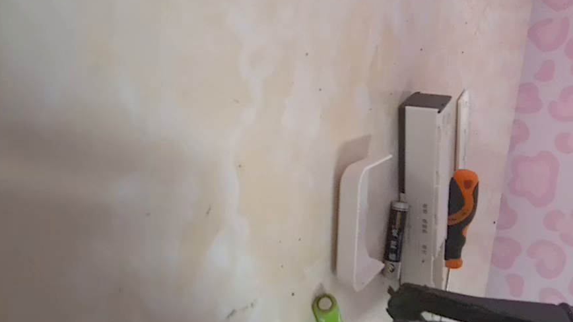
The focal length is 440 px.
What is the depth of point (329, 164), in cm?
18.6
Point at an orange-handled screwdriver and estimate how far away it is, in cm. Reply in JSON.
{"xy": [464, 187], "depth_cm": 36.0}
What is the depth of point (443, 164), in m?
0.255
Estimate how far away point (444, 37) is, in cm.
30.9
